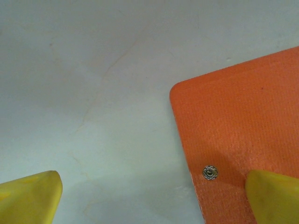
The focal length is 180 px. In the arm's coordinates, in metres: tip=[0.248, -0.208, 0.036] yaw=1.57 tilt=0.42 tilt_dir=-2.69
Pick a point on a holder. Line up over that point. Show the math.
Holder: pixel (242, 116)
Going straight down, the gripper lands at: (159, 165)
Offset right in the image ≈ 0.046 m
Offset up in the image ≈ 0.031 m
Image right, in the arm's axes = (cos(yaw), sin(yaw)) = (cos(1.57), sin(1.57)) = (0.001, 1.000)
Image up, in the arm's axes = (-sin(yaw), cos(yaw)) = (-1.000, 0.001)
Move = offset right × image right + offset up × image up = 0.046 × (0.001, 1.000) + 0.031 × (-1.000, 0.001) = (-0.031, 0.046) m
Goal = tip + move = (0.248, -0.208) + (-0.031, 0.046) = (0.217, -0.162) m
Distance to move = √((-0.031)² + 0.046²) = 0.055 m
Lined up to begin with (within 0.02 m)? 0.055 ≥ 0.02, so no
